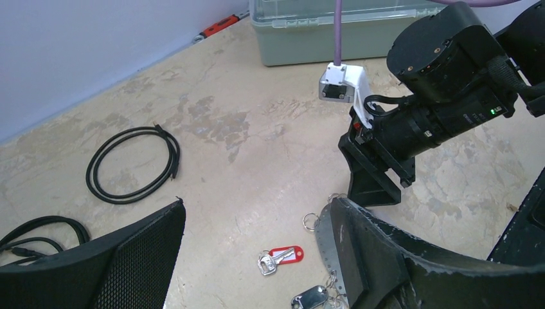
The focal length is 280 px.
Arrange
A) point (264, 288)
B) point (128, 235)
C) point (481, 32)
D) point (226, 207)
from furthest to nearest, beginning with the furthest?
point (226, 207)
point (264, 288)
point (481, 32)
point (128, 235)

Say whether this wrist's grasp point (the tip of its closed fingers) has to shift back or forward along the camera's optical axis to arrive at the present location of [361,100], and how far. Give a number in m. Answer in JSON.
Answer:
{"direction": "forward", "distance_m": 0.147}

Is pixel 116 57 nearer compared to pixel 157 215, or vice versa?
pixel 157 215

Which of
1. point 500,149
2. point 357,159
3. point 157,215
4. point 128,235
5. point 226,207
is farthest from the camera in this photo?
point 500,149

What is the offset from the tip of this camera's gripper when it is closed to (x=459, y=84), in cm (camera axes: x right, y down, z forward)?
(16.0, -8.5, 8.0)

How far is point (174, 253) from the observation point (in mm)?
127

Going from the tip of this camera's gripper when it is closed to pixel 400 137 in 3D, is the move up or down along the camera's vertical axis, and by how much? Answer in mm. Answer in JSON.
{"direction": "up", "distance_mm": 44}

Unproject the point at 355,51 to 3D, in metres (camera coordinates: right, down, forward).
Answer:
(0.165, -0.221, 0.579)

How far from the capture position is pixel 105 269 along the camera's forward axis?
0.246ft

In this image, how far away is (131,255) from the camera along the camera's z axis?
0.292 ft

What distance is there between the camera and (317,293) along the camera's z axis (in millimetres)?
348

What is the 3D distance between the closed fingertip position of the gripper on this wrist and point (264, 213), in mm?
272

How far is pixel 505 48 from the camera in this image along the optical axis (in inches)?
9.68

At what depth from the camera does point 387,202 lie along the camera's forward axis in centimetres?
33.5

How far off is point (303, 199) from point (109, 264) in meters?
0.360

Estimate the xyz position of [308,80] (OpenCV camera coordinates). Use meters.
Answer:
(0.065, -0.159, 0.576)

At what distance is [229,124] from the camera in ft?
1.695

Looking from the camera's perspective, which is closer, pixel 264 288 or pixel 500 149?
pixel 264 288

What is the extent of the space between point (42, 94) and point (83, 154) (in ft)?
0.578

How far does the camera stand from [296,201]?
1.387 ft

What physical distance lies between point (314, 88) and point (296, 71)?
64 millimetres

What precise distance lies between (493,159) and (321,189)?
29.1cm

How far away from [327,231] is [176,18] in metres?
0.586

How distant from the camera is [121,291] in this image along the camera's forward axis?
83 millimetres

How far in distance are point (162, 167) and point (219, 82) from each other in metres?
0.223

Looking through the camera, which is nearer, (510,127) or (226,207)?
(226,207)

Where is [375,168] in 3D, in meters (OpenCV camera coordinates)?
(0.110, 0.013, 0.308)
